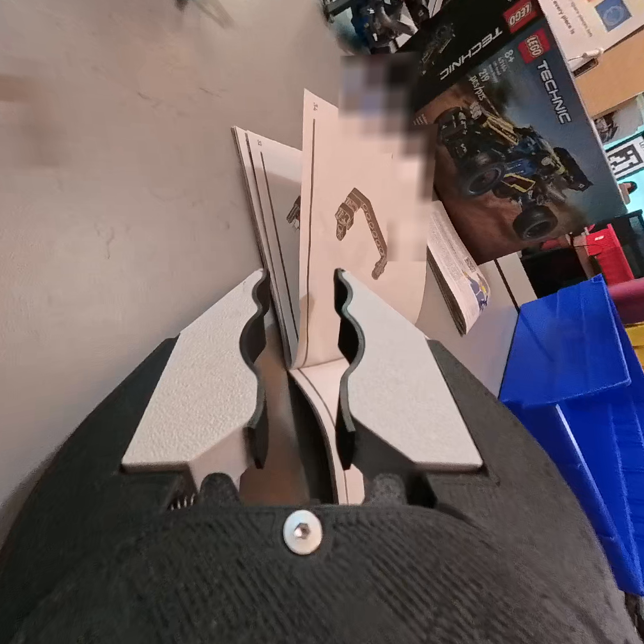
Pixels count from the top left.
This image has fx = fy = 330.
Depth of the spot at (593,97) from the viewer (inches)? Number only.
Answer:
14.9
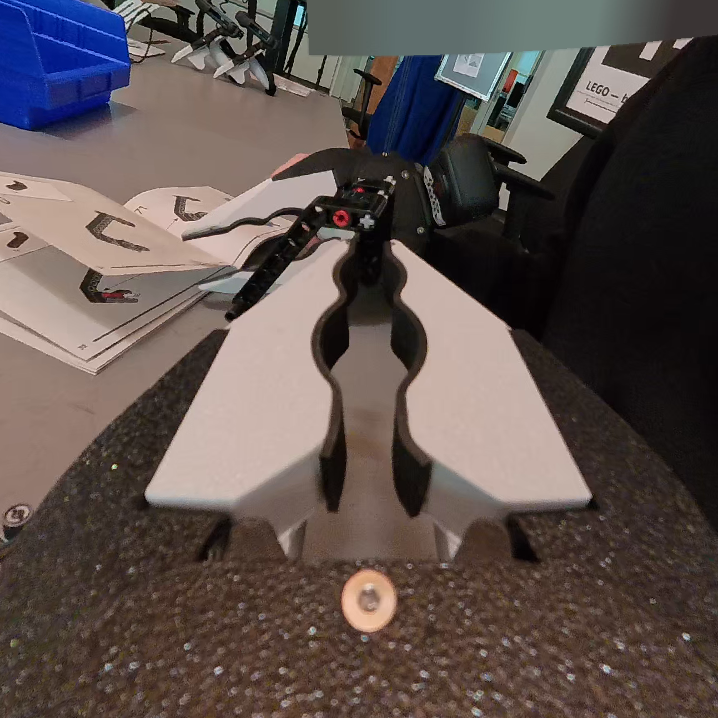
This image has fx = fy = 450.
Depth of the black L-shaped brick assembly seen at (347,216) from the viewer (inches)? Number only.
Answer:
5.3
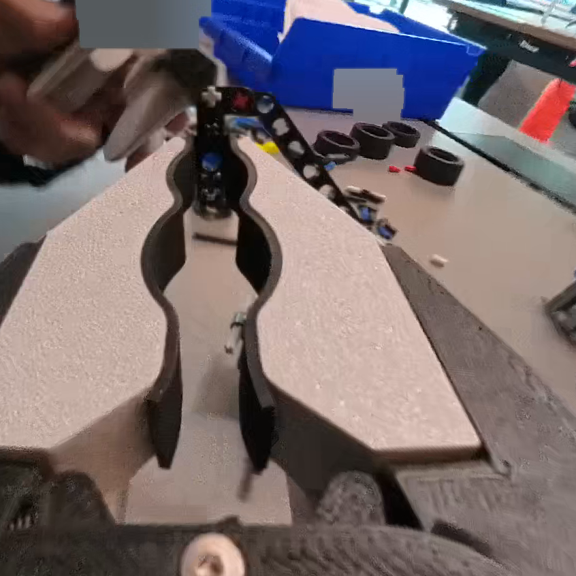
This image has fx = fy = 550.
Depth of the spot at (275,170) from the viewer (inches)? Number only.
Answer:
4.4
